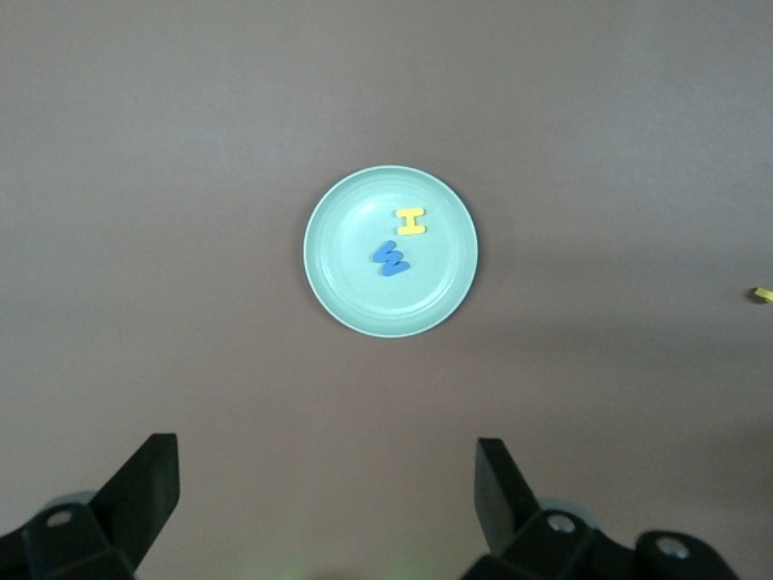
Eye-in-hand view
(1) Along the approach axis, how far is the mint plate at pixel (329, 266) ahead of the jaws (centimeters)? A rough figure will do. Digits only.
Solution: 44
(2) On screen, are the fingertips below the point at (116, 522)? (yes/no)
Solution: No
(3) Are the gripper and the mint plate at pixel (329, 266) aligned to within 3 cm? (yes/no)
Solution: No
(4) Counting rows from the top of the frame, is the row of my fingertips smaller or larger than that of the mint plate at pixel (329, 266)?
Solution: Larger
